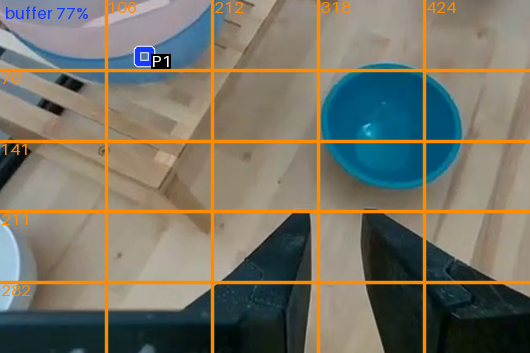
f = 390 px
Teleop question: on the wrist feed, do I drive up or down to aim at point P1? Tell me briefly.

Up from the camera's view.

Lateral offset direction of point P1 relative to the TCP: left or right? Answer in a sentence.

I'm going with left.

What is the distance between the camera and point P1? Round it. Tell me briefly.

Roughly 27 cm.

